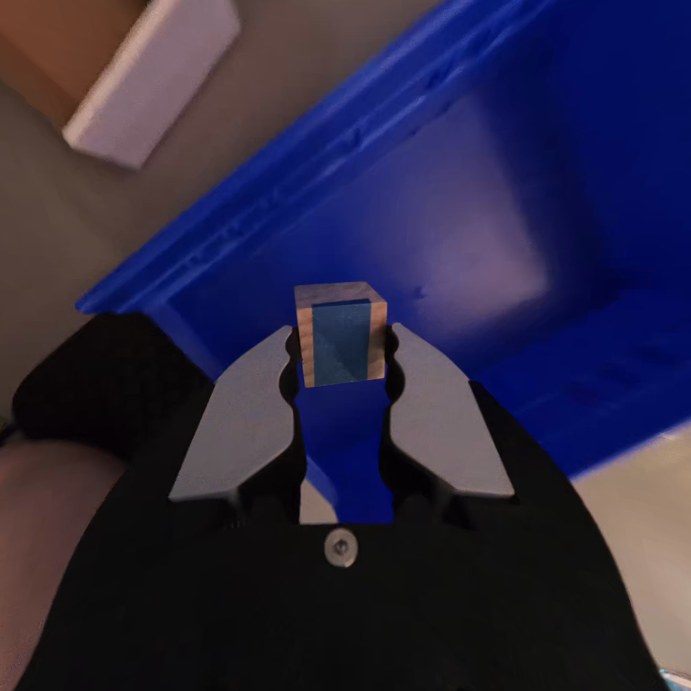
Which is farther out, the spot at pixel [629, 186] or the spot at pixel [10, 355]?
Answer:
It would be the spot at pixel [10, 355].
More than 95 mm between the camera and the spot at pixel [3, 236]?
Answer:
Yes.
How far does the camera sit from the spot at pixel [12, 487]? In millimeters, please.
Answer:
It's 206 mm away.
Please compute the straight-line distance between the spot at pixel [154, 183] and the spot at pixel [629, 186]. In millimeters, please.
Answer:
Looks like 301 mm.
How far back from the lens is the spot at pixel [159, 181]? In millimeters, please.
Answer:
Roughly 192 mm from the viewpoint.
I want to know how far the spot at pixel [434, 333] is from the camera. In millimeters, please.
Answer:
234 mm.
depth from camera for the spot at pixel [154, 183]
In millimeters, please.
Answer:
192 mm or so.
